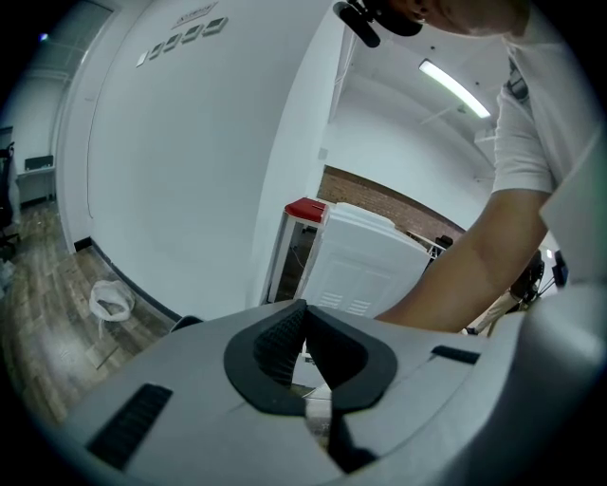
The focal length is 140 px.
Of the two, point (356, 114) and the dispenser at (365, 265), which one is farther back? point (356, 114)
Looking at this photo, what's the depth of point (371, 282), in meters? around 0.316m
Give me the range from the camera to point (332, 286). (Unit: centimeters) around 32.7cm
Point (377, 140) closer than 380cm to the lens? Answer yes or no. yes
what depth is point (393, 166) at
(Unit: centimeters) around 227.2cm
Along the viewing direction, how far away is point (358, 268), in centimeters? around 30.8cm
